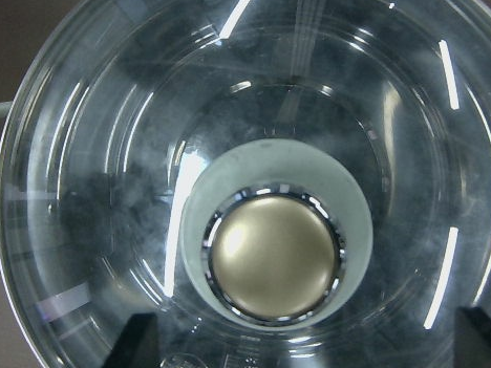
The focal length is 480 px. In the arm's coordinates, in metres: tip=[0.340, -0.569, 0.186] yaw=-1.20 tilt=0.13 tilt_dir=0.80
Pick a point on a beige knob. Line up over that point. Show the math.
Beige knob: at (274, 254)
Where the gripper would land: (302, 320)
Offset right in the picture ~ -0.009 m
Offset up in the picture ~ 0.025 m
Picture right, in the arm's axes = (cos(yaw), sin(yaw)) = (cos(-1.20), sin(-1.20)) = (0.362, -0.932)
Picture up, in the arm's axes = (-sin(yaw), cos(yaw)) = (0.932, 0.362)
Move = offset right * picture right + offset up * picture up = -0.009 * (0.362, -0.932) + 0.025 * (0.932, 0.362) = (0.020, 0.017) m
New position = tip + move = (0.340, -0.569) + (0.020, 0.017) = (0.360, -0.552) m
Length of the move = sqrt(0.020**2 + 0.017**2) = 0.026 m
Already lined up (within 0.02 m)? 0.026 >= 0.02, so no
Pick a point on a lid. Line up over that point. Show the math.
Lid: at (282, 146)
Where the gripper would land: (302, 320)
Offset right in the picture ~ -0.005 m
Offset up in the picture ~ 0.058 m
Picture right, in the arm's axes = (cos(yaw), sin(yaw)) = (cos(-1.20), sin(-1.20)) = (0.362, -0.932)
Picture up, in the arm's axes = (-sin(yaw), cos(yaw)) = (0.932, 0.362)
Move = offset right * picture right + offset up * picture up = -0.005 * (0.362, -0.932) + 0.058 * (0.932, 0.362) = (0.052, 0.026) m
New position = tip + move = (0.340, -0.569) + (0.052, 0.026) = (0.392, -0.543) m
Length of the move = sqrt(0.052**2 + 0.026**2) = 0.058 m
Already lined up (within 0.02 m)? 0.058 >= 0.02, so no
